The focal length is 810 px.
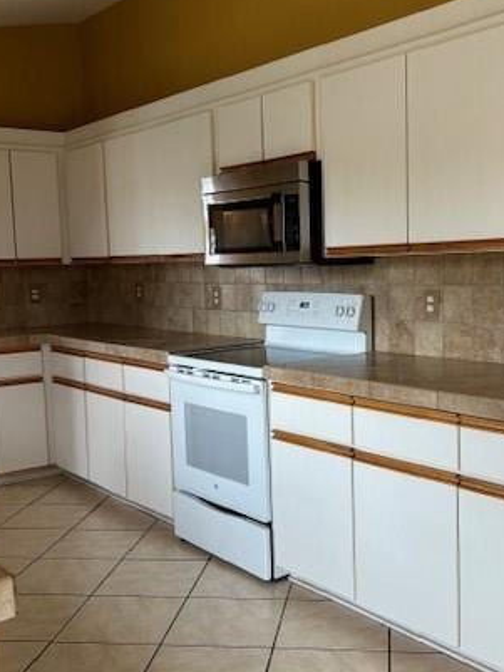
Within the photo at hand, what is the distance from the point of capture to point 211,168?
12.8 feet

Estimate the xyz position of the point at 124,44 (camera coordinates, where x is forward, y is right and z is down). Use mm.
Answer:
(5210, -796, -1833)

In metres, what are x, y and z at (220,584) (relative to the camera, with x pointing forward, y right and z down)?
(3.32, -0.13, 1.01)

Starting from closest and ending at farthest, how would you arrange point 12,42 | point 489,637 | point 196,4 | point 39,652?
point 489,637 < point 39,652 < point 196,4 < point 12,42

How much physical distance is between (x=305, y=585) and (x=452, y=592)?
0.85 meters

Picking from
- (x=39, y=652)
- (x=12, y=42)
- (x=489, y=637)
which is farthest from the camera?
(x=12, y=42)

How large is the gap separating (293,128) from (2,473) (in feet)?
9.44

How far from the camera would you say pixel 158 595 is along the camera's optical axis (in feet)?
10.6

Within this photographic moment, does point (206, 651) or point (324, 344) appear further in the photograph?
point (324, 344)

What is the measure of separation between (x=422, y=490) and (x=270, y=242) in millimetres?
1378

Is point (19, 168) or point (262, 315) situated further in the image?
point (19, 168)

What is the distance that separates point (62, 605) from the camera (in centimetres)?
319

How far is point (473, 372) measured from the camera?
273 cm

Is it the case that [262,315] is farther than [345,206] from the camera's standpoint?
Yes

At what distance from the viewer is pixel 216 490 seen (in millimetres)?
3521

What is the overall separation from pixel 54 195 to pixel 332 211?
2.66 metres

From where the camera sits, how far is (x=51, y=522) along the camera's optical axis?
14.0 ft

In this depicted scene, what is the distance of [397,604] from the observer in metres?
2.69

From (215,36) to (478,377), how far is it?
263cm

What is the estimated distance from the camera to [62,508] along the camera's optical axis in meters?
4.48

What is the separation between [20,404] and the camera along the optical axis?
502 centimetres

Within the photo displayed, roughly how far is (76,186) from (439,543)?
357 centimetres

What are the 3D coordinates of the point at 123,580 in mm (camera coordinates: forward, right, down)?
(3413, -536, 1020)
